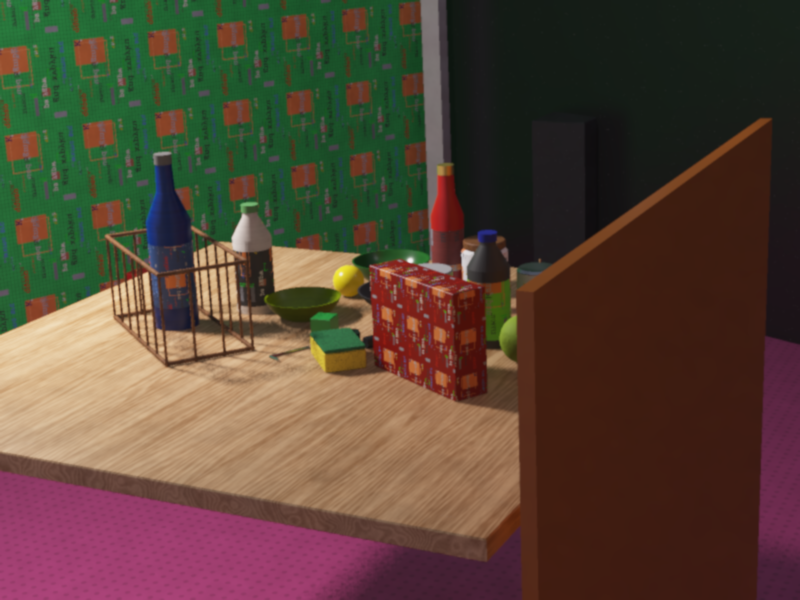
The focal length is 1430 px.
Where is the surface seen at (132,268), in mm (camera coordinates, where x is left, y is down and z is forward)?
(442, -52, 2358)

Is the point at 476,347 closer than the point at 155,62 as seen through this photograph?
Yes

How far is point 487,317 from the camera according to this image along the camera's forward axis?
226.6 cm

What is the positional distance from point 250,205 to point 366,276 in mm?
278

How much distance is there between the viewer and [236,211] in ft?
17.471

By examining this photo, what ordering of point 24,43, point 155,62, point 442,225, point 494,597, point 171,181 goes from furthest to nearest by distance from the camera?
point 155,62 → point 24,43 → point 494,597 → point 442,225 → point 171,181

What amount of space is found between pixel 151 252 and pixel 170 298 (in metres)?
0.084

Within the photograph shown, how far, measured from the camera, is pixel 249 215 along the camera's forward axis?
248.9cm

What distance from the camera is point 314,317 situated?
7.767 feet

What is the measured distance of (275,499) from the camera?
69.36 inches

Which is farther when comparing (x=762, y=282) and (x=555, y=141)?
(x=555, y=141)

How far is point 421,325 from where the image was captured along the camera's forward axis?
2.095 metres

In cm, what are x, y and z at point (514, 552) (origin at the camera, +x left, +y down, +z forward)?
(-26.9, 59.2, 334.7)

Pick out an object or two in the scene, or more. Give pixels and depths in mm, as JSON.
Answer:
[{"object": "ball", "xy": [348, 280], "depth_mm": 2572}, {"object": "block", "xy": [324, 322], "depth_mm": 2357}]

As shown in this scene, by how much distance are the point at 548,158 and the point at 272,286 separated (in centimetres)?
279.4

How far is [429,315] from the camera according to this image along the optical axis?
2.072 metres

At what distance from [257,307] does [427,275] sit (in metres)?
0.499

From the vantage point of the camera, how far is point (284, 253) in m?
2.926
